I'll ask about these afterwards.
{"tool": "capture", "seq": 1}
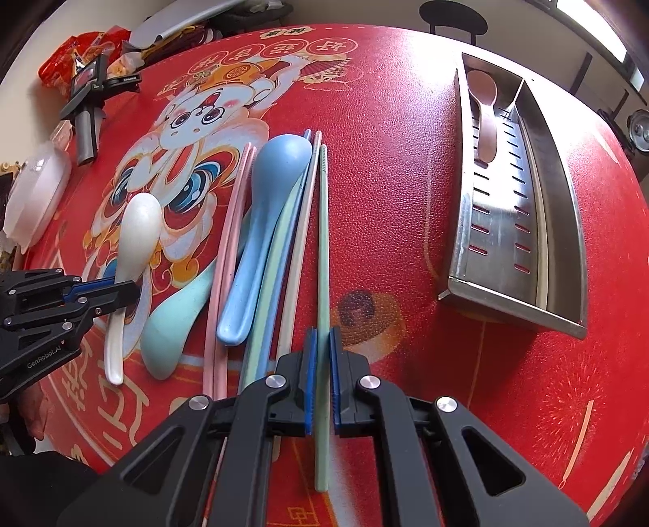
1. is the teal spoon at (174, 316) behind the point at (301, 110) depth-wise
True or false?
False
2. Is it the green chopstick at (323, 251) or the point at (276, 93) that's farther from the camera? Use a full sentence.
Between the green chopstick at (323, 251) and the point at (276, 93), the more distant from the lens is the point at (276, 93).
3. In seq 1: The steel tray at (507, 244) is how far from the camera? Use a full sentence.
The camera is separated from the steel tray at (507, 244) by 0.134 metres.
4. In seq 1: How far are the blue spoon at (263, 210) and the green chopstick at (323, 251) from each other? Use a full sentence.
The Euclidean distance from the blue spoon at (263, 210) to the green chopstick at (323, 251) measures 0.043 metres.
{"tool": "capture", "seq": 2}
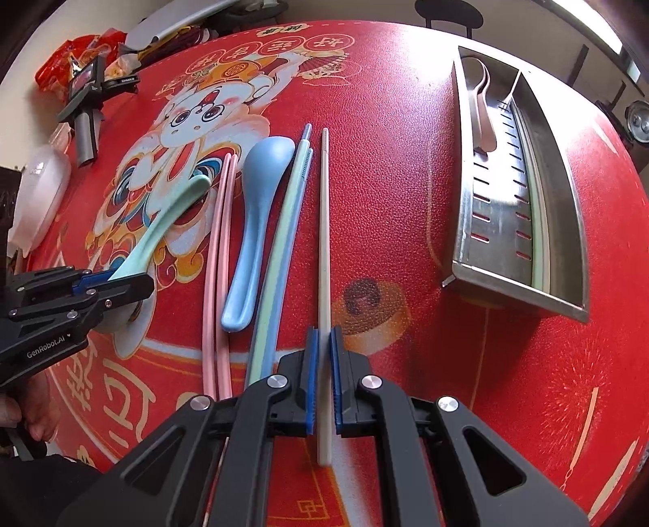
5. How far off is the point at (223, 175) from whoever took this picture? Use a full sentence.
The camera is separated from the point at (223, 175) by 0.172 metres.
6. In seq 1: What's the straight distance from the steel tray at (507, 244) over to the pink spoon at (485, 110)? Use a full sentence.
The distance of the steel tray at (507, 244) from the pink spoon at (485, 110) is about 0.127 metres.
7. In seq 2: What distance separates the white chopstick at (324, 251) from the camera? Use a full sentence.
The picture puts the white chopstick at (324, 251) at a depth of 0.145 metres.
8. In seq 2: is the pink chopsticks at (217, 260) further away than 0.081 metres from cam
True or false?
True
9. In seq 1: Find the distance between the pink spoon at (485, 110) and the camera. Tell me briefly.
The depth of the pink spoon at (485, 110) is 0.151 metres.
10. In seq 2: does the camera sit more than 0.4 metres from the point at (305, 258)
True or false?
False
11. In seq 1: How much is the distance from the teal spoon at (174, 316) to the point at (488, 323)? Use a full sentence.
The actual distance between the teal spoon at (174, 316) and the point at (488, 323) is close to 0.185 metres.
